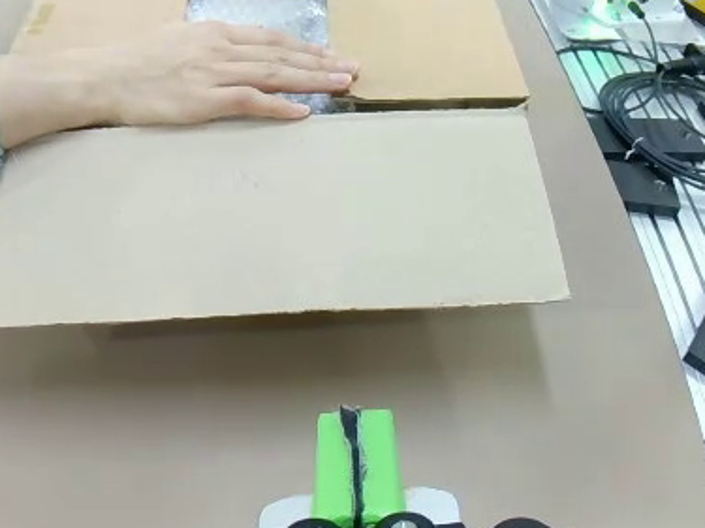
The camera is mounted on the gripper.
spatial distance the box near (254, 205) to the surface at (459, 344) (cm): 15.6
foreground pick, the box near (254, 205) vs the surface at (51, 10): box near (254, 205)
the surface at (459, 344) depth (from camera) (cm): 41.6
the surface at (286, 237) depth (from camera) (cm): 35.0
depth reading for the surface at (519, 500) (cm): 35.5
sensor-to-surface at (230, 459) distance (cm): 36.6
